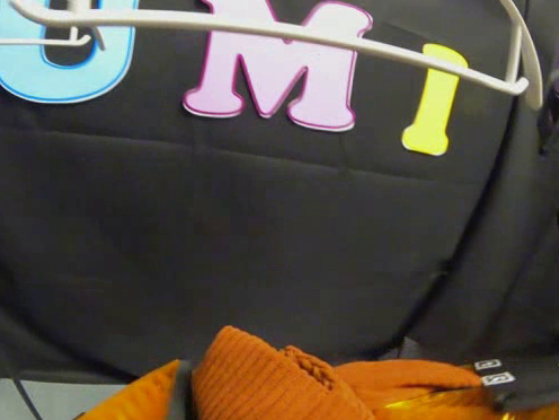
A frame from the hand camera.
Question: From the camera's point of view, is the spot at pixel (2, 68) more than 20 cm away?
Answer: yes

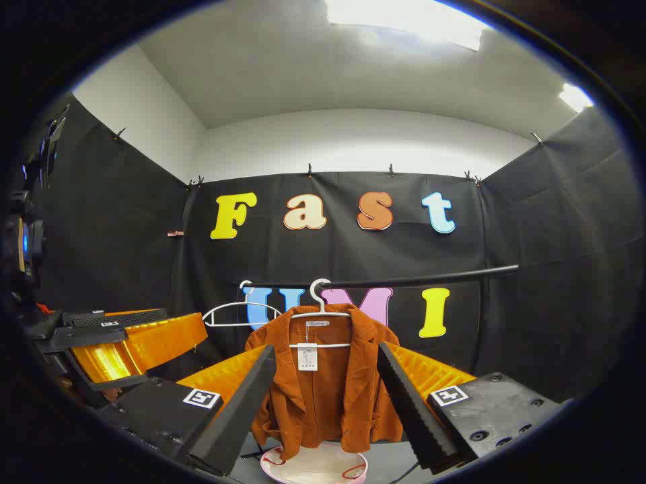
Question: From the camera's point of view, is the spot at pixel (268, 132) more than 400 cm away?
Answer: no

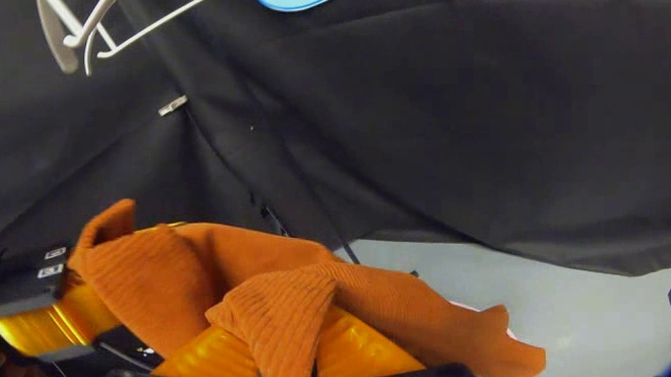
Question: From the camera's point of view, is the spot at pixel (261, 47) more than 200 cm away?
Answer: no

